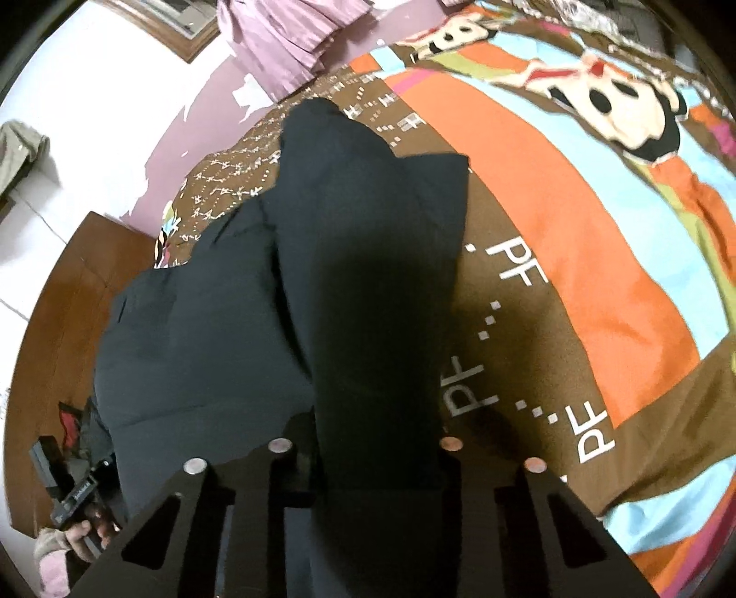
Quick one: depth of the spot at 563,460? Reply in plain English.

Depth: 10.3 cm.

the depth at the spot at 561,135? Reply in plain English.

I'd say 15.2 cm.

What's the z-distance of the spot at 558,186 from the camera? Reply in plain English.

I'd say 14.2 cm.

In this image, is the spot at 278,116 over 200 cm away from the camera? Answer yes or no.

no

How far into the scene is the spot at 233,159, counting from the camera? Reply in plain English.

Roughly 70.0 cm.

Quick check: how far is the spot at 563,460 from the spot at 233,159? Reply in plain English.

The distance is about 96.4 cm.

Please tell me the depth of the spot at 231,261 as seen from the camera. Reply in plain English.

It's 17.2 cm away.

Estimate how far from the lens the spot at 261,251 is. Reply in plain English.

17.0 cm, roughly.

